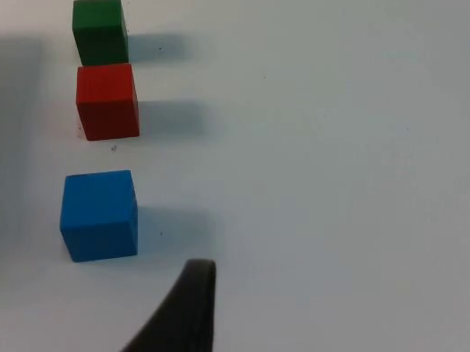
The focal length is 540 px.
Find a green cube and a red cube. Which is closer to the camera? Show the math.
Green cube: at (99, 30), depth ≈ 55.0 cm
Red cube: at (108, 99), depth ≈ 48.3 cm
Comparison: 48.3 < 55.0
Answer: red cube
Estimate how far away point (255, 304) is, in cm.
40.9
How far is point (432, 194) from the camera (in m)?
0.479
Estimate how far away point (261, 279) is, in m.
0.422
